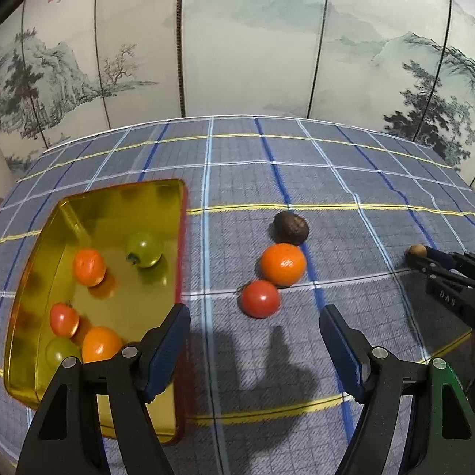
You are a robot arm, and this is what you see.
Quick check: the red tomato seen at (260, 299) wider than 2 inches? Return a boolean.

false

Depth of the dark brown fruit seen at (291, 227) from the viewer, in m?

approximately 0.216 meters

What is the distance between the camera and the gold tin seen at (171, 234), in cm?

approximately 23.6 centimeters

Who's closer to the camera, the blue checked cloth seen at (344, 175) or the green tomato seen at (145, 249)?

the green tomato

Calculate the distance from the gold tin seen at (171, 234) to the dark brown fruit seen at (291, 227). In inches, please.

approximately 5.1 inches

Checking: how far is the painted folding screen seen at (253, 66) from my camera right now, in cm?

approximately 60.5 centimeters

